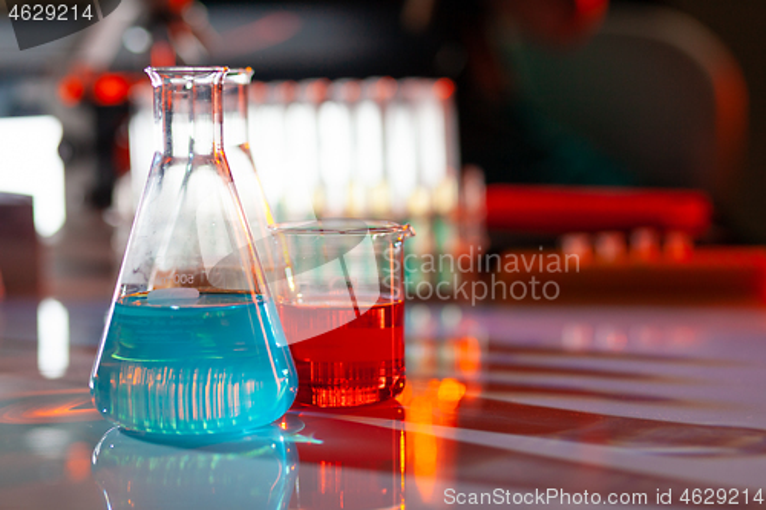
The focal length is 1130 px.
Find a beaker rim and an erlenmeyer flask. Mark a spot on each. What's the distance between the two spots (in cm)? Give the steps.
Beaker rim: pixel (342, 227), depth ~ 51.4 cm
Erlenmeyer flask: pixel (192, 288), depth ~ 45.6 cm
Gap in the image plane ~ 6.4 cm
Depth gap = 51.4 - 45.6 = 5.8 cm
Straight-line distance = sqrt(gap in the image plane**2 + depth gap**2) = sqrt(6.4**2 + 5.8**2) = 8.6 cm
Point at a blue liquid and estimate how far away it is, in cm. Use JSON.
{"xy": [193, 366], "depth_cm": 43.0}
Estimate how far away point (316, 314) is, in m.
0.48
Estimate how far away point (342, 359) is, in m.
0.48
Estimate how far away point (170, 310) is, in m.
0.44
